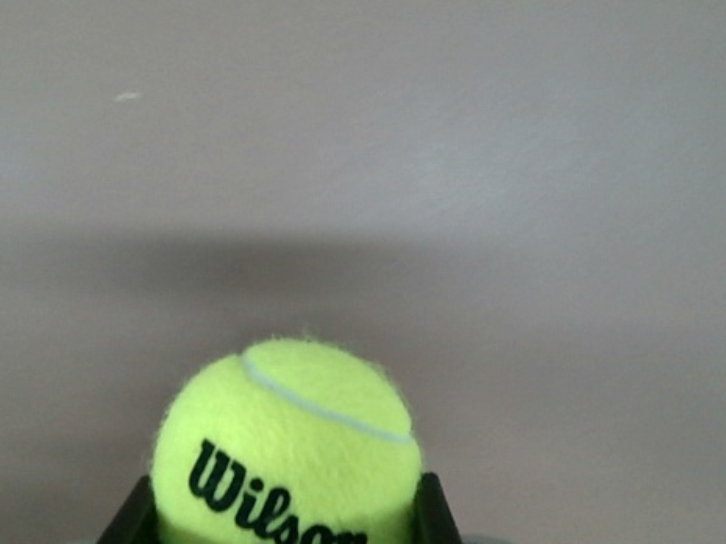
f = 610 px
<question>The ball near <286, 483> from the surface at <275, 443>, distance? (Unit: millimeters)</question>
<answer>approx 8 mm</answer>
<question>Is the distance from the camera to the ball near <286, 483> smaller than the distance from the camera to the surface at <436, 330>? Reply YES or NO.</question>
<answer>YES.</answer>
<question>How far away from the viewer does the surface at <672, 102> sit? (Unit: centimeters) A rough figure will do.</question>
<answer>That's 30 cm.</answer>
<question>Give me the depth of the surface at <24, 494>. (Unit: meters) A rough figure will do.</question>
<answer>0.32 m.</answer>
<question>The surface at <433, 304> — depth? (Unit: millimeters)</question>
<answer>It's roughly 308 mm from the lens.</answer>
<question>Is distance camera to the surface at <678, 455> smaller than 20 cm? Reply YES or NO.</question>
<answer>NO.</answer>
